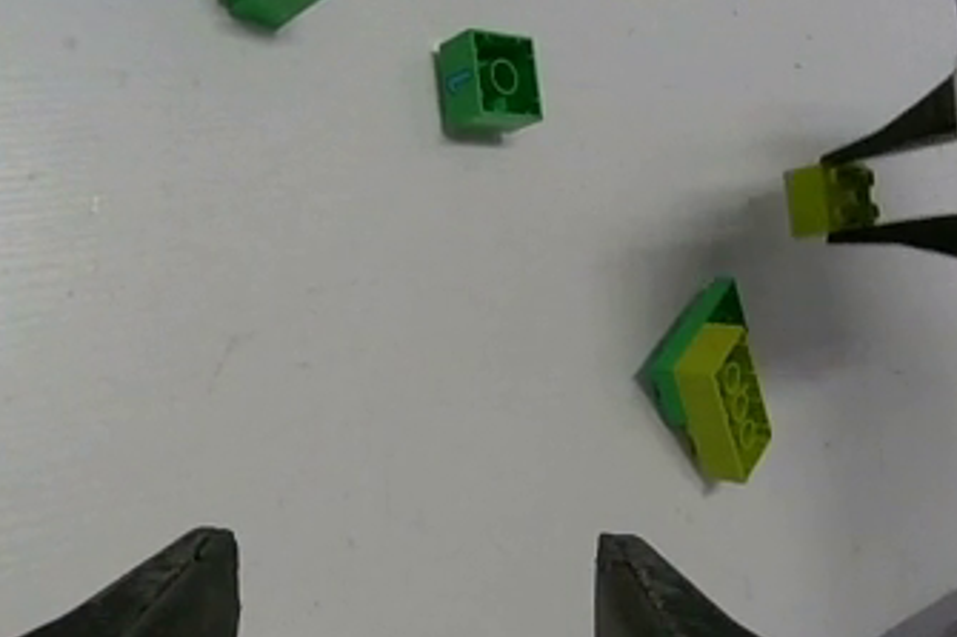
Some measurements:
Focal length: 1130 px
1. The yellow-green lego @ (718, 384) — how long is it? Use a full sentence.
The maximum extent of the yellow-green lego @ (718, 384) is roughly 2.7 in.
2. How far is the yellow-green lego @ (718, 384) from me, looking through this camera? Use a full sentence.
The depth of the yellow-green lego @ (718, 384) is 18.3 in.
